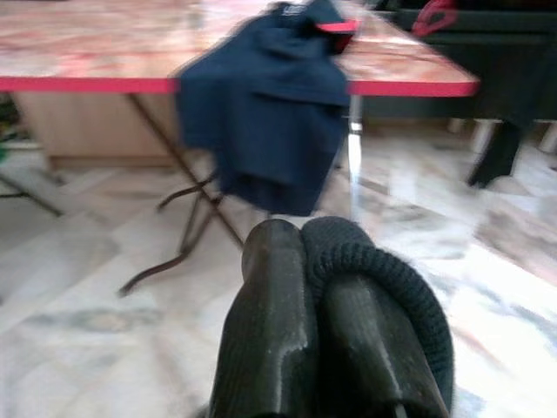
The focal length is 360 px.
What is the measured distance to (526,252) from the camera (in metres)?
1.17

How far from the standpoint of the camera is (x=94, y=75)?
43.1 centimetres

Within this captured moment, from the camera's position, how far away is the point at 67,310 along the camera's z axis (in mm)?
939

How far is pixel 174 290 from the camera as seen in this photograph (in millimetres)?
1002

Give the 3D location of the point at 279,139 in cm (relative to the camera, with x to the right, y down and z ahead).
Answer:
(-0.3, -8.6, 43.8)

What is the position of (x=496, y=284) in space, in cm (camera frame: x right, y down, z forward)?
(65.7, 23.0, 106.8)

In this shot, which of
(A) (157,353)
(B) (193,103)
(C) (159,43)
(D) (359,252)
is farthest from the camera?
(A) (157,353)

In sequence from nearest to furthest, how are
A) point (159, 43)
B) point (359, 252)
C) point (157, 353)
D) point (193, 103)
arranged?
point (359, 252) → point (193, 103) → point (159, 43) → point (157, 353)

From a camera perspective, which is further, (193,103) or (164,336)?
(164,336)

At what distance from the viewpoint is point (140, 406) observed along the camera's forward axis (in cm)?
77.4

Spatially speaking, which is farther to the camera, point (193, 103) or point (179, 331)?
point (179, 331)

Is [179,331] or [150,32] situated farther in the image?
[179,331]

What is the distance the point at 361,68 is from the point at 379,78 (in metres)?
0.05

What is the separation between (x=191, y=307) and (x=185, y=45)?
673mm

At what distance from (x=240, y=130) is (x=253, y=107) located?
1.26 inches

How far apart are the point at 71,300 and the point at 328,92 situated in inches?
36.48

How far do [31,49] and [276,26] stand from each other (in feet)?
1.20

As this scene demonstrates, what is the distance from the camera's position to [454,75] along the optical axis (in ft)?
1.50

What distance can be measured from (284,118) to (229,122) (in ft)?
0.23

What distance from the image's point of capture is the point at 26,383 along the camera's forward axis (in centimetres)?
80.6

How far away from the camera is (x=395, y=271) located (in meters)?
0.06

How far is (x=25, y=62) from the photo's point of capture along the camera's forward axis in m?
0.47

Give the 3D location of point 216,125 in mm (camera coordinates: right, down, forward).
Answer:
(-84, -106, 447)
